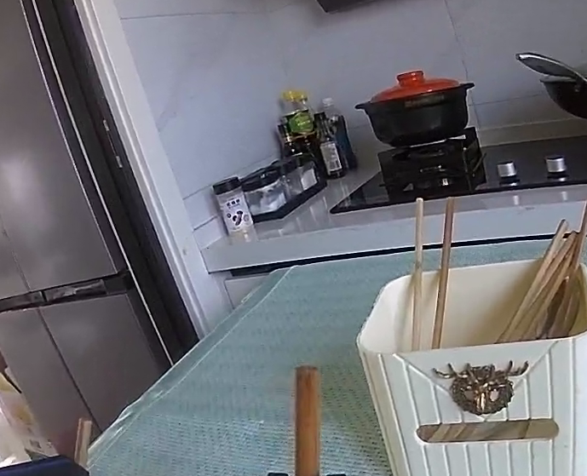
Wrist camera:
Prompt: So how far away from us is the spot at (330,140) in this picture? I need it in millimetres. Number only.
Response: 1339

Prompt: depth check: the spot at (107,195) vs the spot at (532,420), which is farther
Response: spot at (107,195)

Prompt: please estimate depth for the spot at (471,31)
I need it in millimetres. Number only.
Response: 1181

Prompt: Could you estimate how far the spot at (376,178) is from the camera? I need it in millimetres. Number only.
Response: 1169

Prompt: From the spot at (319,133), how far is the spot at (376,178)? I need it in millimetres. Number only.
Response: 249

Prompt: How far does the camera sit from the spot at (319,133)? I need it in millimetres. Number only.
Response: 1339

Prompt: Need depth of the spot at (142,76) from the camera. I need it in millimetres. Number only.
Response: 958

